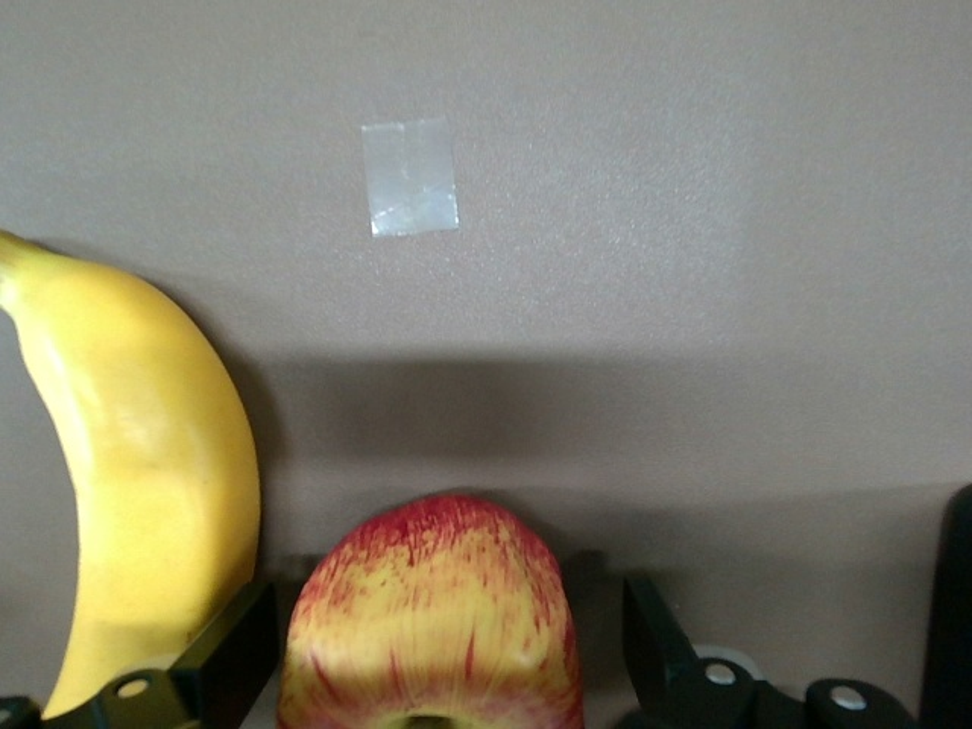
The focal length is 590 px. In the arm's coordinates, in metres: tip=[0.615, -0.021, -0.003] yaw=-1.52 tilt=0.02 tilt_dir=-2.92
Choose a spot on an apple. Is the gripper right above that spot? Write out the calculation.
Apple: pixel (435, 614)
Where the gripper would land: (453, 593)
Gap right in the image ~ 0.000 m
Gap up in the image ~ 0.022 m, after correcting for the viewing angle (in raw pixels, the point is below the landing spot)
Image right, in the arm's axes = (cos(yaw), sin(yaw)) = (cos(-1.52), sin(-1.52)) = (0.051, -0.999)
Image up, in the arm's axes = (-sin(yaw), cos(yaw)) = (0.999, 0.051)
Move = gap right * image right + gap up * image up = 0.000 * (0.051, -0.999) + 0.022 * (0.999, 0.051) = (0.022, 0.001) m
Goal = tip + move = (0.615, -0.021) + (0.022, 0.001) = (0.637, -0.020) m
Distance to move = sqrt(0.022**2 + 0.001**2) = 0.022 m
Lined up (within 0.02 m)? 0.022 >= 0.02, so no
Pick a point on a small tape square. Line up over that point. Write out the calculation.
Small tape square: pixel (412, 178)
Where the gripper would land: (453, 593)
Gap right in the image ~ -0.008 m
Gap up in the image ~ 0.115 m
Image right, in the arm's axes = (cos(yaw), sin(yaw)) = (cos(-1.52), sin(-1.52)) = (0.051, -0.999)
Image up, in the arm's axes = (-sin(yaw), cos(yaw)) = (0.999, 0.051)
Move = gap right * image right + gap up * image up = -0.008 * (0.051, -0.999) + 0.115 * (0.999, 0.051) = (0.114, 0.014) m
Goal = tip + move = (0.615, -0.021) + (0.114, 0.014) = (0.729, -0.007) m
Distance to move = sqrt(0.114**2 + 0.014**2) = 0.115 m
Already lined up (within 0.02 m)? 0.115 >= 0.02, so no
